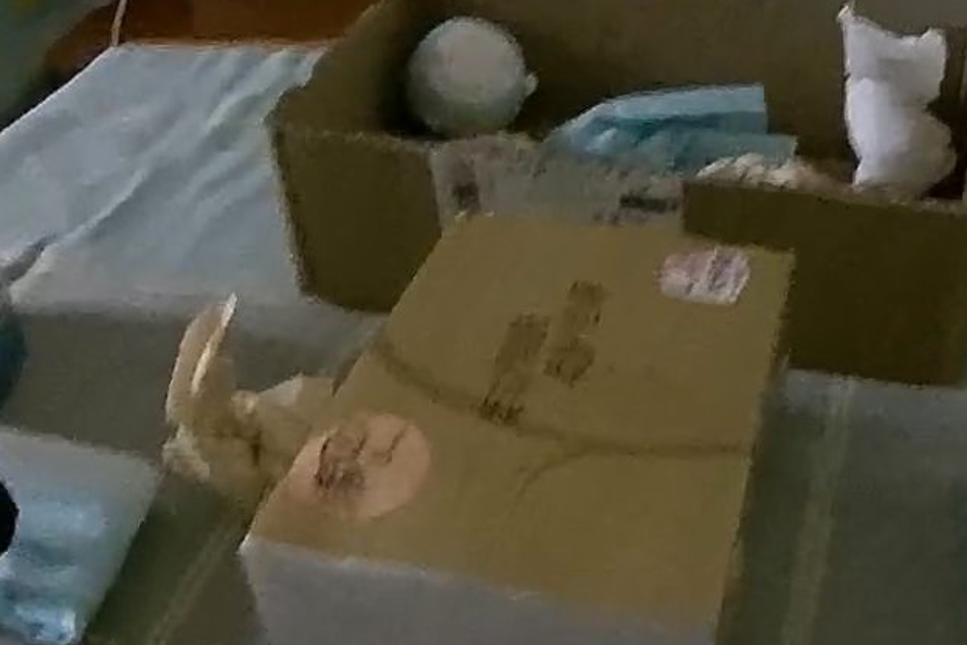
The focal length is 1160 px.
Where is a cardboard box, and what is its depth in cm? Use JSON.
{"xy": [496, 557], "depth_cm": 21.2}
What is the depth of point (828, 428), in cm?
33.1
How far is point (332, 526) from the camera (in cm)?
21.9
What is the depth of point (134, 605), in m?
0.280
